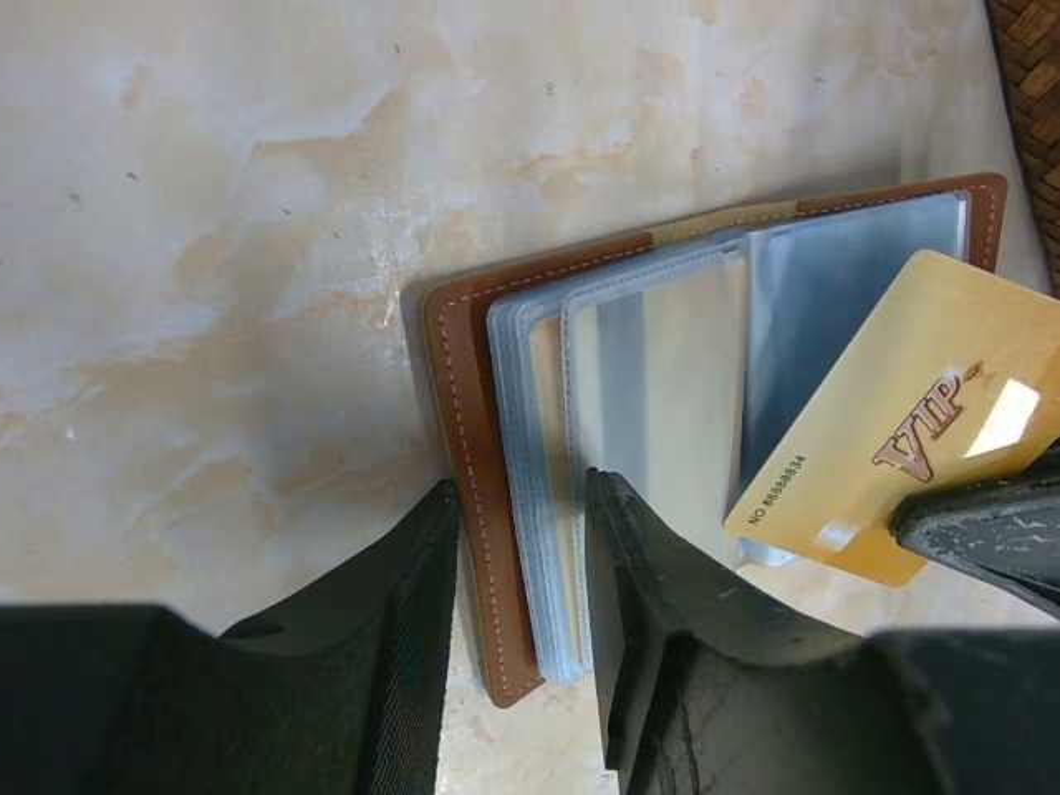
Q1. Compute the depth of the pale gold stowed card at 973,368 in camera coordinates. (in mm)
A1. 153 mm

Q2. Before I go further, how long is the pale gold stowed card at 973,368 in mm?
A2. 82 mm

